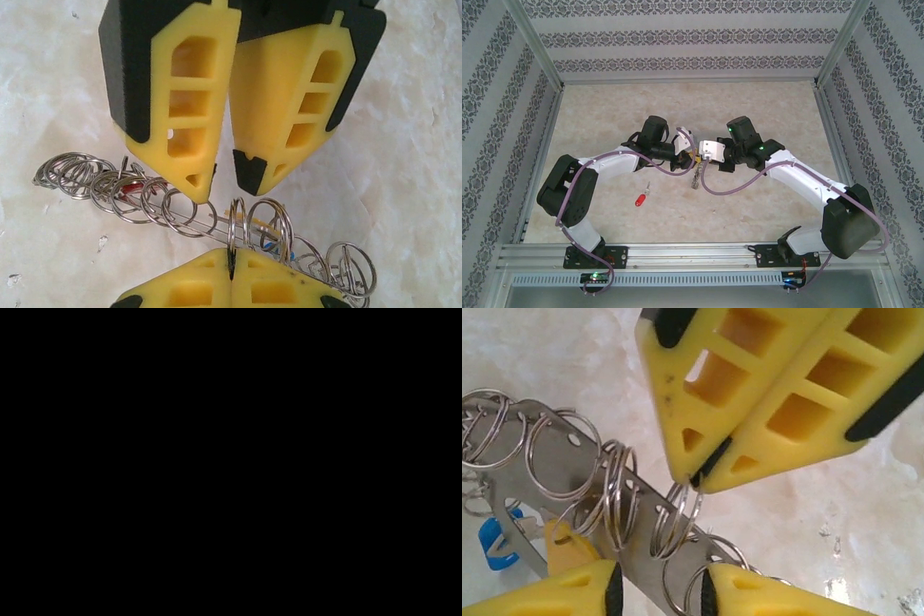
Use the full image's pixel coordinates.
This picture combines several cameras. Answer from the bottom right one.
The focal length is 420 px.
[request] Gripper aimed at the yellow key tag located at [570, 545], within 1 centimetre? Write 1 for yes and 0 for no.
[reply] 0
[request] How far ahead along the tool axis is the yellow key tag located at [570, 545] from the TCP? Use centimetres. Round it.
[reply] approximately 2 centimetres
